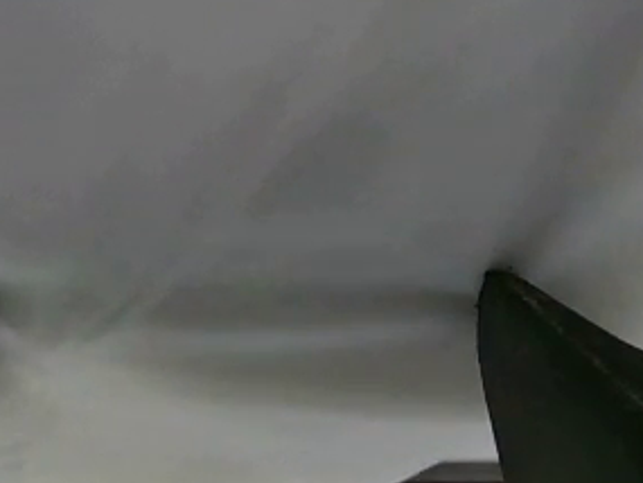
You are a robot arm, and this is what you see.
Distance of the spot at pixel (x=138, y=145) from the lens? The spot at pixel (x=138, y=145) sits about 11.8cm away.
Work out how far the spot at pixel (x=472, y=224) is from the camera's viewpoint. 13.6cm from the camera.
how far away is the spot at pixel (x=48, y=405) from the camera in this shot Approximately 18.4cm.
